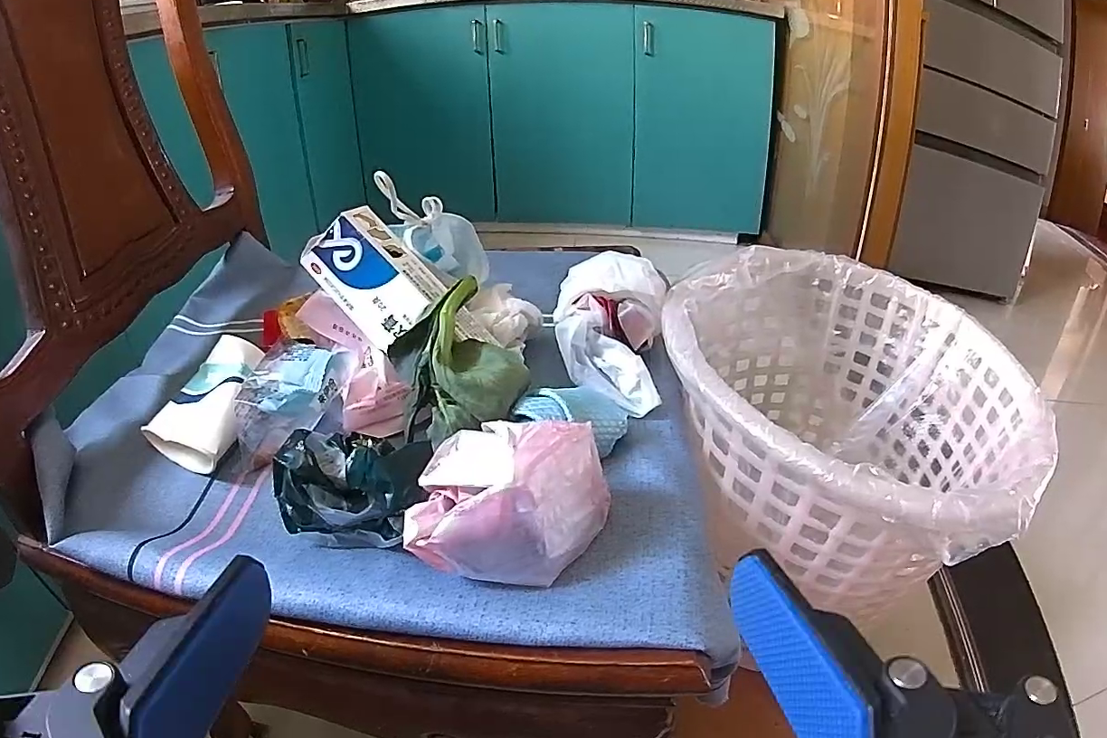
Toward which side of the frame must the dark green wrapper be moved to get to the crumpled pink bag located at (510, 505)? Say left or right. right
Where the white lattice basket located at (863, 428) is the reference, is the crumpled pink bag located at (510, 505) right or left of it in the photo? left
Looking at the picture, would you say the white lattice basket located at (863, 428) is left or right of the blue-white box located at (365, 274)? right
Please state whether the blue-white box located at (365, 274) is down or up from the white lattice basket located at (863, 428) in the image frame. up
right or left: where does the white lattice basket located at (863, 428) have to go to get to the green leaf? left
